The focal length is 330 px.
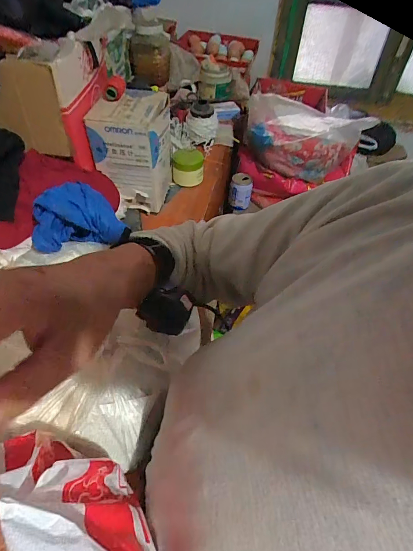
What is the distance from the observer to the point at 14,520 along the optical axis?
0.543 feet

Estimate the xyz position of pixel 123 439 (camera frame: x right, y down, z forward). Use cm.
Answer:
(-9.3, 18.5, 37.1)

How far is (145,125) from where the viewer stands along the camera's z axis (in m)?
0.549

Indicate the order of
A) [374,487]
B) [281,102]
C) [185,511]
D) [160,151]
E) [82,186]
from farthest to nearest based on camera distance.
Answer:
[281,102] > [160,151] > [82,186] > [185,511] > [374,487]

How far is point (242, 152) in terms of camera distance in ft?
3.031

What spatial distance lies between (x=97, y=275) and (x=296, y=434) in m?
0.151

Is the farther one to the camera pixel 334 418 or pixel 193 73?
pixel 193 73

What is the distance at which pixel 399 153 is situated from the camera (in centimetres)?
128.6

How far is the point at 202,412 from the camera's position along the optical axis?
257 mm

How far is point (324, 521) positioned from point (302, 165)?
0.914m

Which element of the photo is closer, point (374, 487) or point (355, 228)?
point (374, 487)

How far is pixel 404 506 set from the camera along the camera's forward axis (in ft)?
0.453

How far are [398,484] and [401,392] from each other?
3.8 centimetres

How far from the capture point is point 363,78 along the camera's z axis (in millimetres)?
1271

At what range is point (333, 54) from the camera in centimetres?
146.5

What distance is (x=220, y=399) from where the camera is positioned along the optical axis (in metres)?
0.245

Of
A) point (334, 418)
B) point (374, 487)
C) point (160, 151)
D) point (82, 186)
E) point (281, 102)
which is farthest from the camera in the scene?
point (281, 102)

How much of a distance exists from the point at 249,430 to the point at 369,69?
1.502m

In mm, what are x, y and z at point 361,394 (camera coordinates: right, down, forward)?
(78, 60, 166)

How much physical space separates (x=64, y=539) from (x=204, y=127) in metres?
0.803

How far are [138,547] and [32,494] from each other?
10.1 cm

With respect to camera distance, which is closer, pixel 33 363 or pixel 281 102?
pixel 33 363

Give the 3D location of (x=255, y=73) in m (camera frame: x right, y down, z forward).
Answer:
(0.170, -0.698, 1.145)
